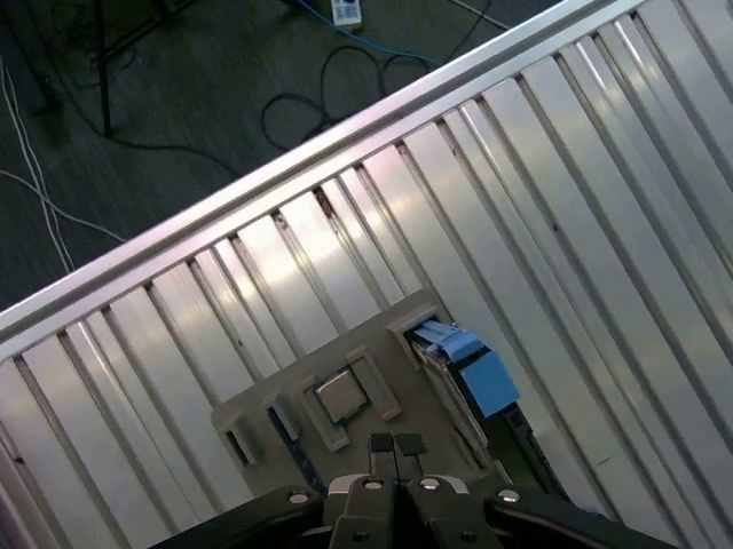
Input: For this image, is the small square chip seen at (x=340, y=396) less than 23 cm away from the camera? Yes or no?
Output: No.
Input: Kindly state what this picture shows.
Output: The picture shows a black gripper above a grey fixture plate holding several parts on a ribbed metal work surface.
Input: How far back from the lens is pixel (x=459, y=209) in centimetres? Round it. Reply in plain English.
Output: That's 39 cm.
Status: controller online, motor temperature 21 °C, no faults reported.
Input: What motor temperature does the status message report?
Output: The reported motor temperature is 21 °C.
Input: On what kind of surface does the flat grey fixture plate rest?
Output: On a grooved metal table
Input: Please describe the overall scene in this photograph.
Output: A black robotic gripper extends from the bottom edge over a silver, grooved metal work surface. Beneath it lies a grey fixture plate with a square metallic piece in its middle and a blue and black component at its right side. Beyond the edge of the surface, several cables are spread across a dark floor.
